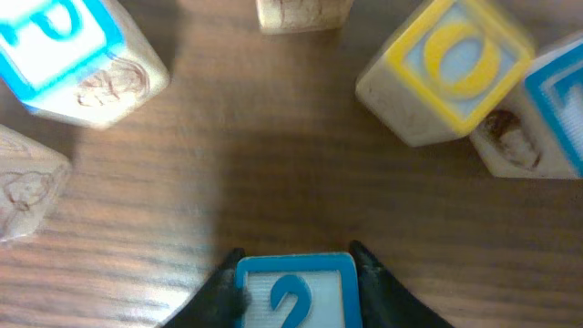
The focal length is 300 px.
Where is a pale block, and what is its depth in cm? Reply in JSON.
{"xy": [288, 16], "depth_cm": 9.5}
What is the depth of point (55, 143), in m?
0.101
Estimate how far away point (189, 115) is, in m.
0.102
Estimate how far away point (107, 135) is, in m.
0.101
